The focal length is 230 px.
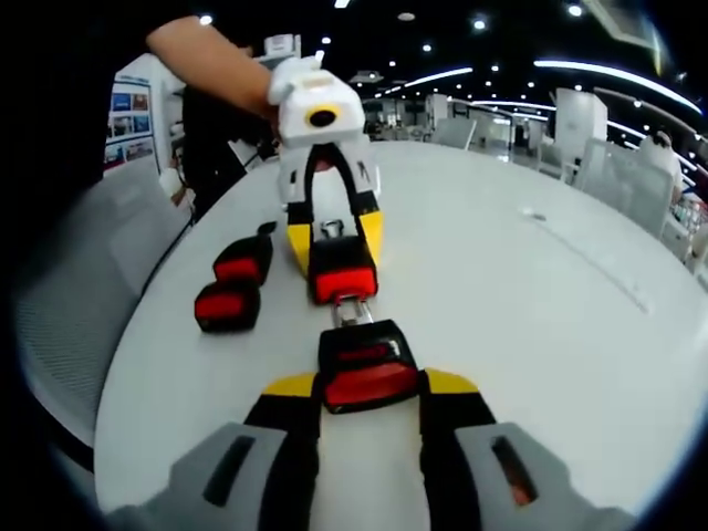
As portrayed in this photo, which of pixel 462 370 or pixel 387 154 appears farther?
pixel 387 154

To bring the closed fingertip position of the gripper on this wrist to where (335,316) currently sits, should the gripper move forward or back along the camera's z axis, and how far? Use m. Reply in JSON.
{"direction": "forward", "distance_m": 0.042}

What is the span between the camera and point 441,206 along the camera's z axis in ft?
1.15

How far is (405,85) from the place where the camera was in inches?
183.46

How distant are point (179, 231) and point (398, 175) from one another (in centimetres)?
50.9

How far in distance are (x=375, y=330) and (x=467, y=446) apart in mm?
81

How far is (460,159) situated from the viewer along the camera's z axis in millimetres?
764

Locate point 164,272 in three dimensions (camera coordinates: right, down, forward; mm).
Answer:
(-280, 2, 246)

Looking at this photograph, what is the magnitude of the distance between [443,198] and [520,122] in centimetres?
610.5

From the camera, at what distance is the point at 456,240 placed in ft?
0.84

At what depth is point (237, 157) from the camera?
92.9cm

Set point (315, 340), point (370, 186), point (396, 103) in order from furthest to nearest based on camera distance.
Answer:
point (396, 103) → point (370, 186) → point (315, 340)

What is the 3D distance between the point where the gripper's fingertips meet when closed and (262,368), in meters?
0.07

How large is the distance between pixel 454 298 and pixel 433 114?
20.851ft

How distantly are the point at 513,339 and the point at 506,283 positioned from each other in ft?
0.22

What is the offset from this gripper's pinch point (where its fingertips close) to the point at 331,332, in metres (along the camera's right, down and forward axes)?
(-0.020, -0.027, 0.002)

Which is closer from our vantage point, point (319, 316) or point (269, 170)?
point (319, 316)

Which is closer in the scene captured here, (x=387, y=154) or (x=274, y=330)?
(x=274, y=330)

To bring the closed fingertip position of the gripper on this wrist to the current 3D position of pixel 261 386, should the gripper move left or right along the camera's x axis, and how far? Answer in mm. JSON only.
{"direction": "left", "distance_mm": 66}

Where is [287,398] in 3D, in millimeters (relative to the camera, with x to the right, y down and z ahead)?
(-30, 51, 81)

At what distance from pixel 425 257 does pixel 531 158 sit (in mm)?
5780

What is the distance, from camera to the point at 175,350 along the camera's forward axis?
143 mm

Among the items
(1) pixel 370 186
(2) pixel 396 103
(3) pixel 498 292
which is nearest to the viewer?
(3) pixel 498 292

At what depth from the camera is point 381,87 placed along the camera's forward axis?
4.81m

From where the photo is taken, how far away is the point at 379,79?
14.927 feet

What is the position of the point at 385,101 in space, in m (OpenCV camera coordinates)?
(0.665, -4.551, 5.031)

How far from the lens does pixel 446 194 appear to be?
400mm
